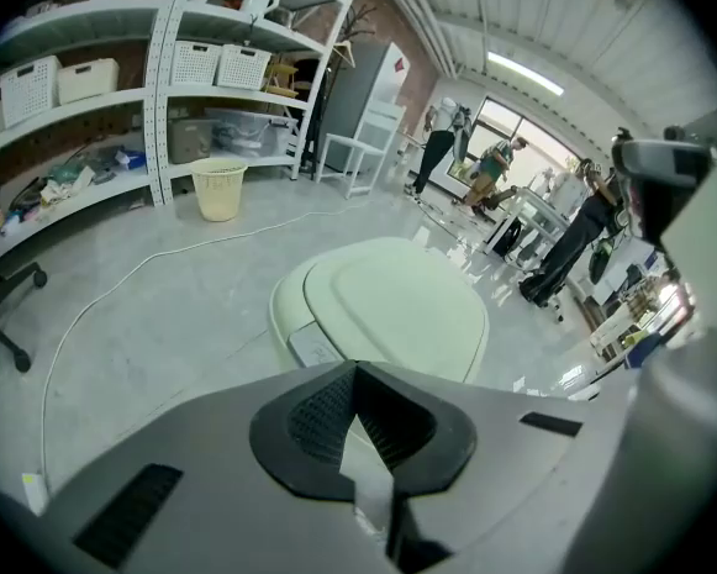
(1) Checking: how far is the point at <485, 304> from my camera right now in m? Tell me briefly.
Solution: It's about 1.11 metres away.
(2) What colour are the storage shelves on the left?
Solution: The storage shelves are white.
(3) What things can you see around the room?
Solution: I can see shelves with baskets, a waste bin, a chair, a cable on the floor, a table and several people.
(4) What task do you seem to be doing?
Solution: Possibly moving around a workroom
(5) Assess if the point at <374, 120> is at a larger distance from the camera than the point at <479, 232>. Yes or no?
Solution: No.
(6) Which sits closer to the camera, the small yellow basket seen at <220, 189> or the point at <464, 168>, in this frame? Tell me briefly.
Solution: The small yellow basket seen at <220, 189>, it seems.
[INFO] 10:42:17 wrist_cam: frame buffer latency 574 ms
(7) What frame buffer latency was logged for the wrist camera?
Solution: The logged frame buffer latency was 574 ms.
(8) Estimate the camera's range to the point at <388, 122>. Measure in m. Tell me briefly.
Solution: Roughly 1.26 metres.
